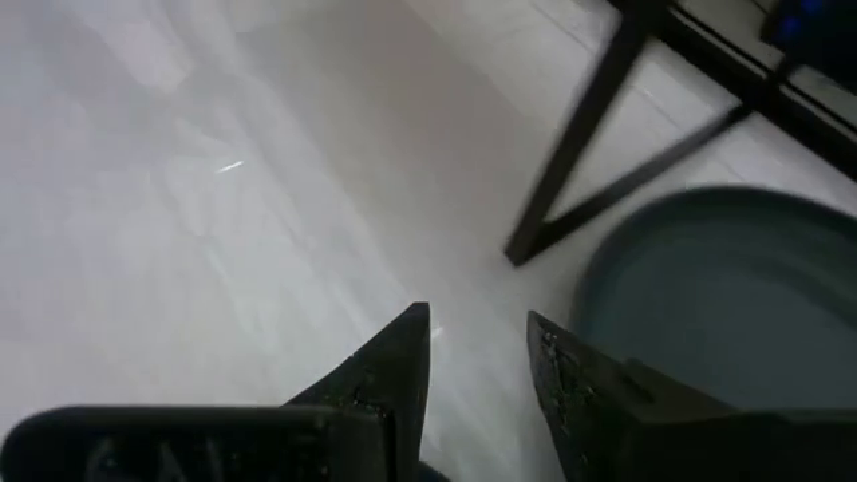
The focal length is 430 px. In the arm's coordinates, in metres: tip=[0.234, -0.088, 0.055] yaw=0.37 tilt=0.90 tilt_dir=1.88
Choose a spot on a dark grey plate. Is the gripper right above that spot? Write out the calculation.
Dark grey plate: at (715, 296)
Where the gripper would land: (442, 380)
Gap right in the picture ≈ 0.123 m
Gap up in the picture ≈ 0.038 m
Picture right, in the arm's axes = (cos(yaw), sin(yaw)) = (cos(0.37), sin(0.37)) = (0.932, 0.362)
Picture up, in the arm's axes = (-sin(yaw), cos(yaw)) = (-0.362, 0.932)
Move = gap right × picture right + gap up × picture up = 0.123 × (0.932, 0.362) + 0.038 × (-0.362, 0.932) = (0.101, 0.080) m
New position = tip + move = (0.234, -0.088) + (0.101, 0.080) = (0.335, -0.008) m
Length of the move = √(0.101² + 0.080²) = 0.129 m
Lined up (within 0.02 m)? 0.129 ≥ 0.02, so no
